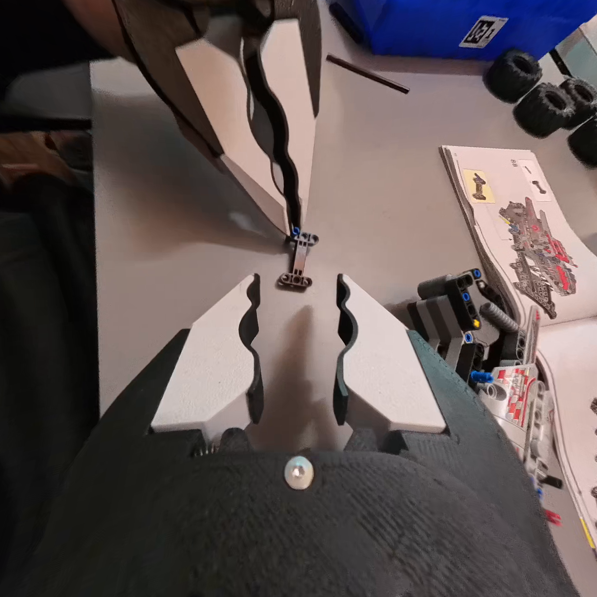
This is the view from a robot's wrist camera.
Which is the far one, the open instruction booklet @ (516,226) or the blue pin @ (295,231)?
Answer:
The open instruction booklet.
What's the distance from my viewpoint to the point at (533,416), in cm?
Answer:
13.2 centimetres.
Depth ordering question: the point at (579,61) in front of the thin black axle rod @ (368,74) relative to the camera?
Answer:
No.
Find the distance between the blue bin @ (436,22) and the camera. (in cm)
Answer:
26.2 centimetres.
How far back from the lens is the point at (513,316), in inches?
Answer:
8.5 inches.
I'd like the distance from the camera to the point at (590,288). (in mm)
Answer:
228 millimetres.
